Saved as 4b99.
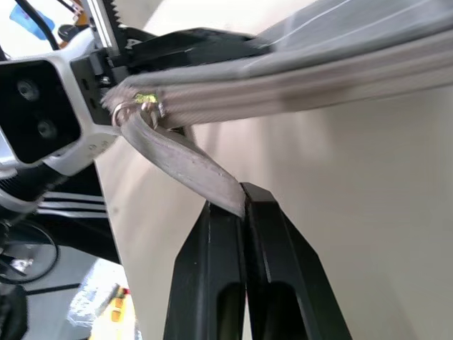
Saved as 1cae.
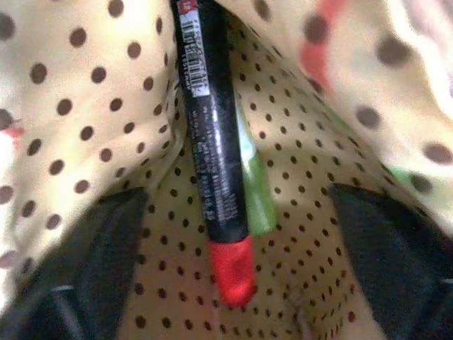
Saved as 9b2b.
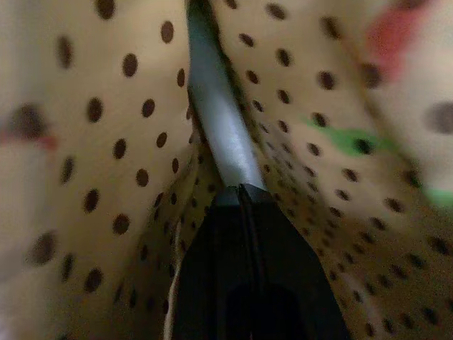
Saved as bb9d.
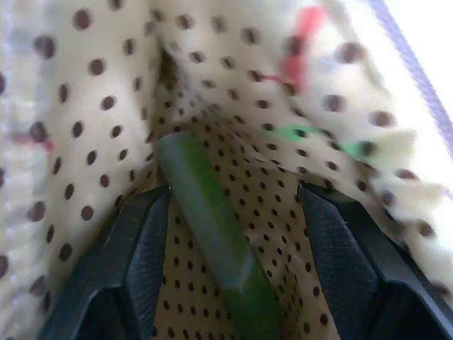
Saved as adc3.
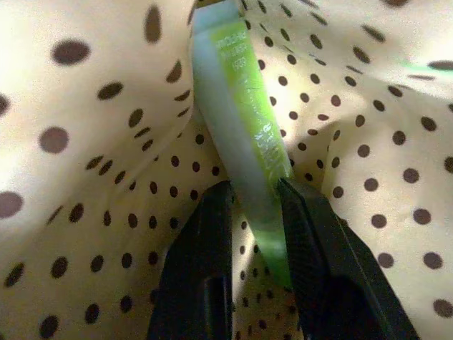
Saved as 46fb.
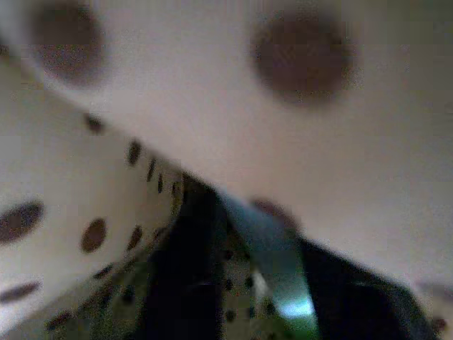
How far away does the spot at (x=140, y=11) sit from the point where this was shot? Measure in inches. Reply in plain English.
It's about 1.9 in away.
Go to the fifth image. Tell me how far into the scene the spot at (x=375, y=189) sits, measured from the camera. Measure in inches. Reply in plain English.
The camera is 3.7 in from the spot at (x=375, y=189).
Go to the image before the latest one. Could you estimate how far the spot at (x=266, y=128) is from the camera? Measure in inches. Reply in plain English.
Depth: 3.8 in.
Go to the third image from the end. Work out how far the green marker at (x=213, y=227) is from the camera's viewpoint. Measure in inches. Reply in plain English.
4.6 in.
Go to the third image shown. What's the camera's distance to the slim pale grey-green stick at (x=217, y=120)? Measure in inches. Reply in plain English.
4.0 in, roughly.
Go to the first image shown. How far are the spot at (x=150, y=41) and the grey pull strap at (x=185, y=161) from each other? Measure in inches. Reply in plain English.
My estimate is 3.4 in.
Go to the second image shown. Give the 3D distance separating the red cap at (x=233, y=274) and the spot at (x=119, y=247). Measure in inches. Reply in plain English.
Somewhere around 2.5 in.
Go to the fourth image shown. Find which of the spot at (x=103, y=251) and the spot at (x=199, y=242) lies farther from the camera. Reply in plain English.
The spot at (x=199, y=242) is further.
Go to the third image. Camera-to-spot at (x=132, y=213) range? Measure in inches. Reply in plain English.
Around 2.6 in.
